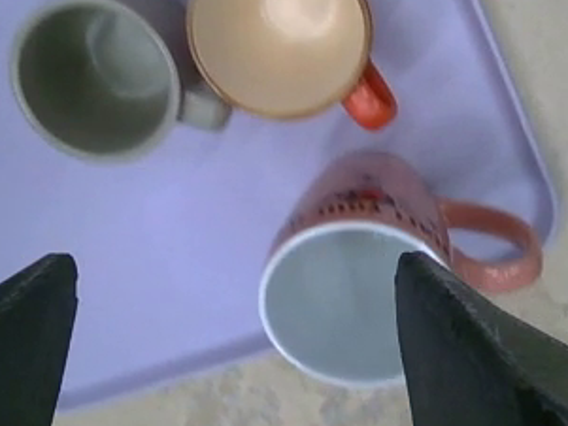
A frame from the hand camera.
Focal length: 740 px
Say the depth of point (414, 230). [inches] 9.6 inches
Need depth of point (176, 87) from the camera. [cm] 26.4 centimetres
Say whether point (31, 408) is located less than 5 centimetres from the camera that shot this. no
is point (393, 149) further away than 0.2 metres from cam yes
